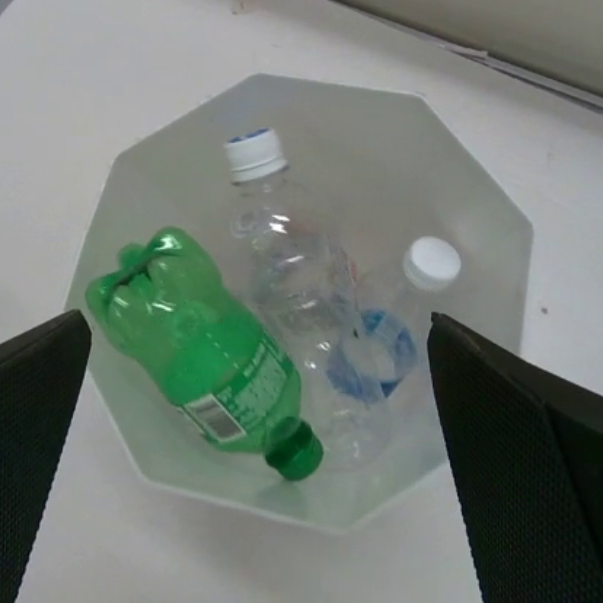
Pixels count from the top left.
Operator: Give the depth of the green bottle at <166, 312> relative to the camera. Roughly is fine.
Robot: Approximately 0.25 m.
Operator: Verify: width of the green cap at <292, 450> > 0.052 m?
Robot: No.
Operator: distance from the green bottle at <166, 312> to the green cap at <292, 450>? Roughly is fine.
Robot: Approximately 0.11 m.
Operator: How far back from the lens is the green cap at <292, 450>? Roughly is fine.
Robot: Approximately 0.30 m.
